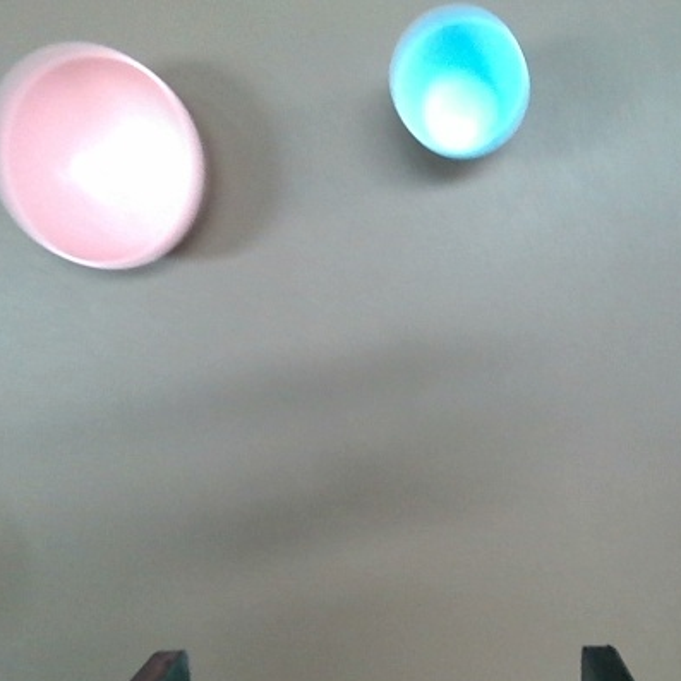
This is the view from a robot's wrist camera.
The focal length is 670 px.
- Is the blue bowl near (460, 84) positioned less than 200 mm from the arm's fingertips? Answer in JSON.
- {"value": false}
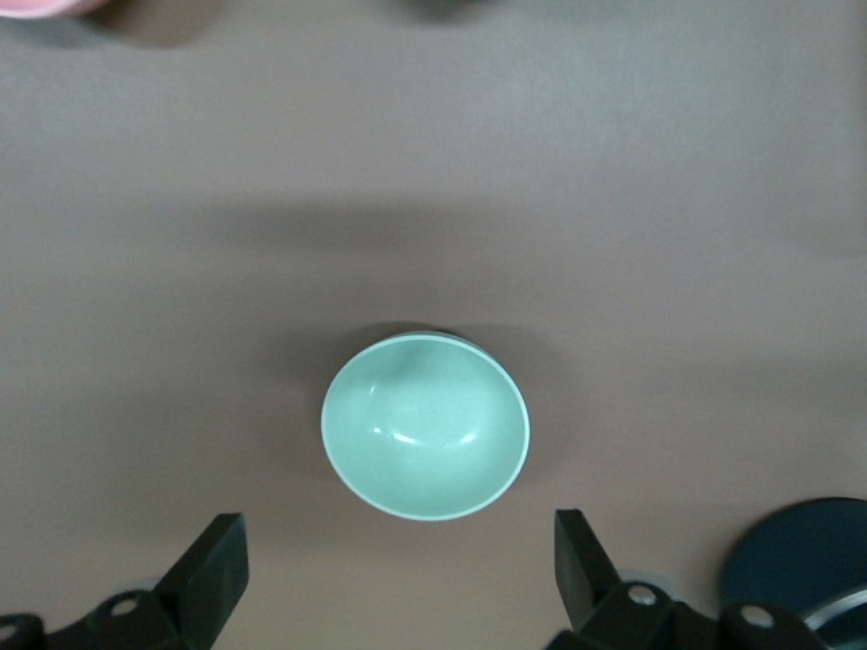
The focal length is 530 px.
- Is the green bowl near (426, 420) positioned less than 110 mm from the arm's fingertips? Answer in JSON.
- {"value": false}
